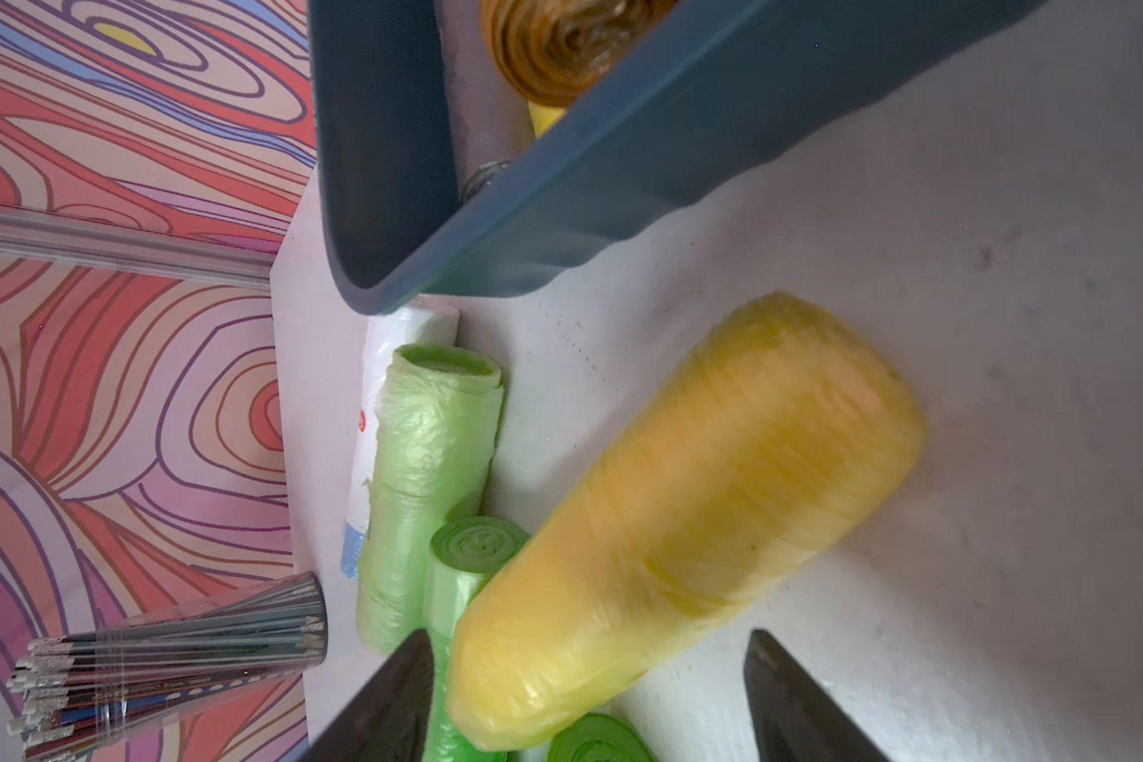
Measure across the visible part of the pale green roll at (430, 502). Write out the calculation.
Physical span ≈ 4.9 cm
Edge pixels: (370, 492), (478, 511)
Apparent span = √((478 - 370)² + (511 - 492)²) = 110 px
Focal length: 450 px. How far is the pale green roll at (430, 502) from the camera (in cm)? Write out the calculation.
Distance = focal length × physical span / apparent span = 450 × 4.9 / 110 = 20.0 cm
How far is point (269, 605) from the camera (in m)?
0.41
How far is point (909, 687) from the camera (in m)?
0.10
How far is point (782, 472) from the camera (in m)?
0.09
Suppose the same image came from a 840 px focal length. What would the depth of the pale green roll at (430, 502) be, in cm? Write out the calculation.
Distance = focal length × physical span / apparent span = 840 × 4.9 / 110 = 37.4 cm
